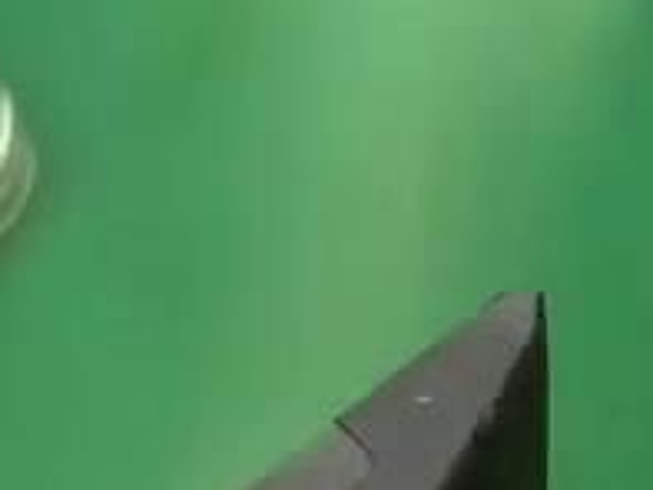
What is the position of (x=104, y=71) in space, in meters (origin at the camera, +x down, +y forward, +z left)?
(-0.060, 0.392, 0.073)

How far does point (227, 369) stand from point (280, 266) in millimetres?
36

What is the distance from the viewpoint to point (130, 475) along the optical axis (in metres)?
0.324

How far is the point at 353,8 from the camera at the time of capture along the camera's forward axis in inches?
15.83

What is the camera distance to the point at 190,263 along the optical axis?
35.4 centimetres

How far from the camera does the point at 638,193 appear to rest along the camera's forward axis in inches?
14.12

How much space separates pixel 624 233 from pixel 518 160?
45 mm

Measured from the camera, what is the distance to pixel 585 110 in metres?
0.376

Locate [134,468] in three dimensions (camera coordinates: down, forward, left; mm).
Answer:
(61, 325, 50)

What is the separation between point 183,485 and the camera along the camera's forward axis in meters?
0.322

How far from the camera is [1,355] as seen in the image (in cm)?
34.3

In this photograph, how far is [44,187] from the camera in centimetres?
37.0

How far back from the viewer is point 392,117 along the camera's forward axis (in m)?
0.378

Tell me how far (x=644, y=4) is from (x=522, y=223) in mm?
113

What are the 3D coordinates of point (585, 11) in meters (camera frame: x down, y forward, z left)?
(-0.089, 0.398, -0.098)
